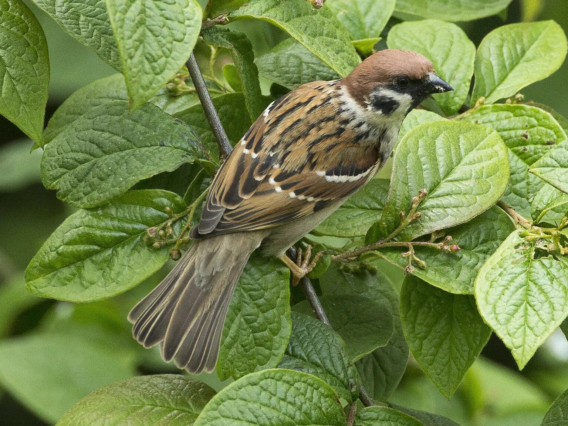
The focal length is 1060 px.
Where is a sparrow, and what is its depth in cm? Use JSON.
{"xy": [280, 192], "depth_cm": 38.5}
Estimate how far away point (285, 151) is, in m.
0.386
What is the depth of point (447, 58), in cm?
36.8
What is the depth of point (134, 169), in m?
0.324
